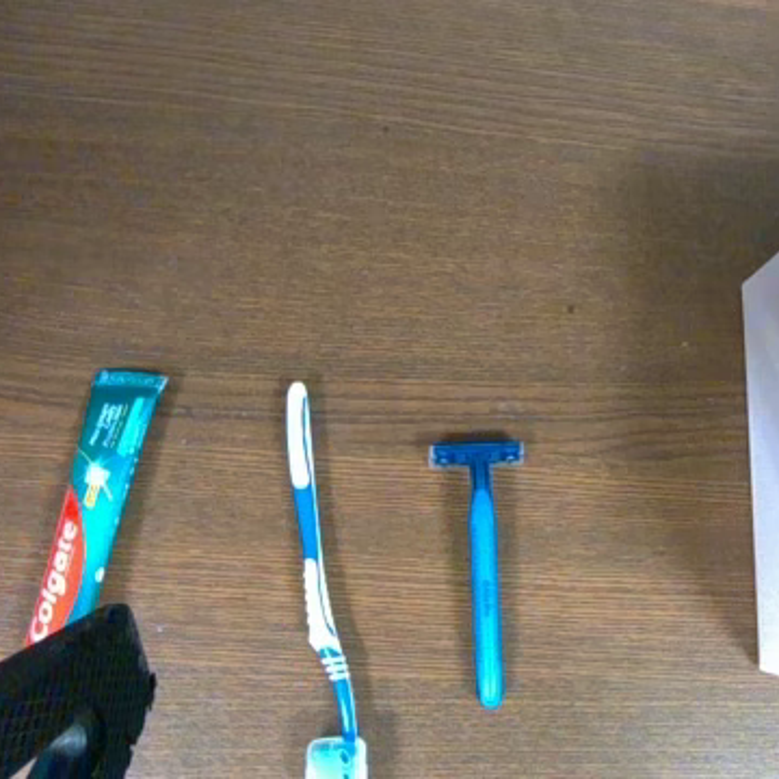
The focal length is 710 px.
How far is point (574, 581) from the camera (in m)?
0.320
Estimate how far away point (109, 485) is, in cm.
29.4
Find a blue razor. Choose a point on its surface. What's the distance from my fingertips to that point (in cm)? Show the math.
Where the fingertips would meet: at (483, 640), depth ≈ 9.5 cm
Blue razor: at (477, 455), depth ≈ 31.9 cm
Forward = object depth − fingertip depth = 31.9 − 9.5 = 22.4 cm
Right of the fingertips ≈ -0.5 cm
Down from the fingertips ≈ -0.5 cm
Distance = √(forward² + right² + down²) = √(22.4² + (-0.5)² + (-0.5)²) = 22.4 cm
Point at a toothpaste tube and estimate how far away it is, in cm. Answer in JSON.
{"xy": [126, 390], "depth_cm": 31.3}
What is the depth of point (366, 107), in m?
0.373
